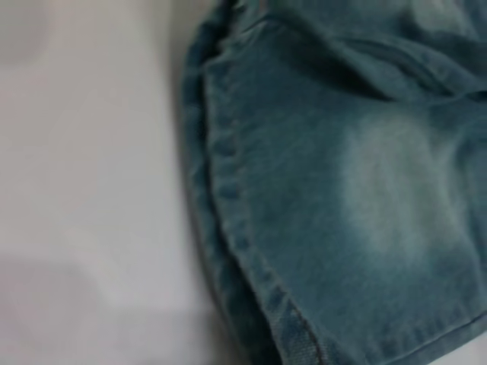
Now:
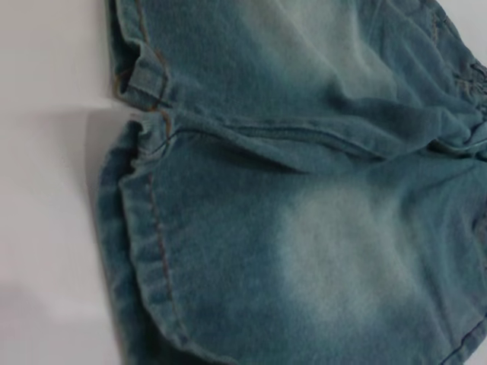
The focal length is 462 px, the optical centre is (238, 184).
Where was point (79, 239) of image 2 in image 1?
[156, 119]
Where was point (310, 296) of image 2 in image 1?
[366, 224]
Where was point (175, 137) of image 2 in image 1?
[263, 22]
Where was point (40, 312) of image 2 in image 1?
[117, 185]
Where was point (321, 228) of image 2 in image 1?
[382, 159]
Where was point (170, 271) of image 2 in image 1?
[240, 169]
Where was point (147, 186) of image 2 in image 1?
[226, 78]
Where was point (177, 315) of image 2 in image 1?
[243, 215]
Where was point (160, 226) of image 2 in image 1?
[235, 122]
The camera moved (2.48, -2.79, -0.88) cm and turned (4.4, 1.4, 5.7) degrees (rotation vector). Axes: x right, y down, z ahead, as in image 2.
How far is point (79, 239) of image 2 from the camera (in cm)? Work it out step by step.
Match in image 1: (156, 119)
Lens distortion: small
Without the rotation = (156, 119) rotated by (-4.4, -1.4, -5.7) degrees = (141, 164)
Disparity in y = 164 - 239 = -75 px
Pixels from centre = 164 - 184 = -20 px
Depth = (focal length * move down - pixels from centre * move ahead) / disparity = (462 * (-2.79) - (-20) * (-0.88)) / (-75) = (-1288.98 - 17.6) / (-75) = -1306.58 / (-75) = 17.4 cm
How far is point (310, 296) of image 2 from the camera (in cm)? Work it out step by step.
Match in image 1: (366, 224)
Lens distortion: small
Without the rotation = (366, 224) rotated by (-4.4, -1.4, -5.7) degrees = (360, 247)
Disparity in x = 360 - 310 = 50 px
Pixels from centre = 360 - 238 = 122 px
Depth = (focal length * move right - pixels from centre * move ahead) / disparity = (462 * 2.48 - 122 * (-0.88)) / 50 = (1145.76 - (-107.36)) / 50 = 1253.12 / 50 = 25.1 cm
